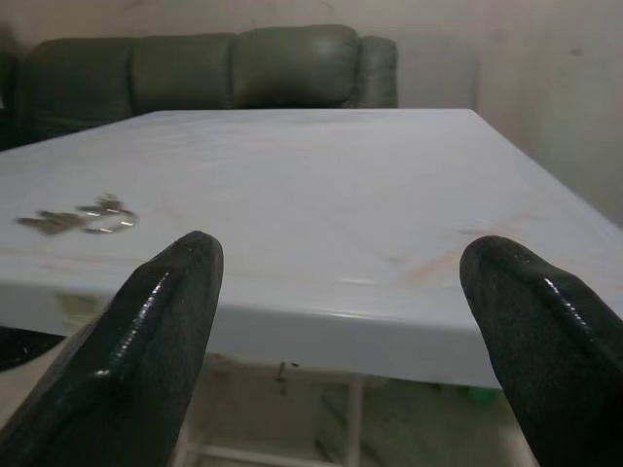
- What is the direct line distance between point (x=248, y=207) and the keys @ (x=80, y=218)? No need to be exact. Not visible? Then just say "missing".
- About 145 mm
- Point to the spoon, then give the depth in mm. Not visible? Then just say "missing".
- missing
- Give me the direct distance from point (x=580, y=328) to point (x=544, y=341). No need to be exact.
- About 7 mm
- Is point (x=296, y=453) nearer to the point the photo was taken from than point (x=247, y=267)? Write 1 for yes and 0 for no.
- 0
